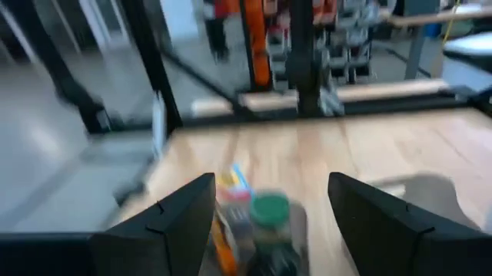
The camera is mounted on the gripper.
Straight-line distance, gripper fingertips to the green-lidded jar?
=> 16.1 centimetres.
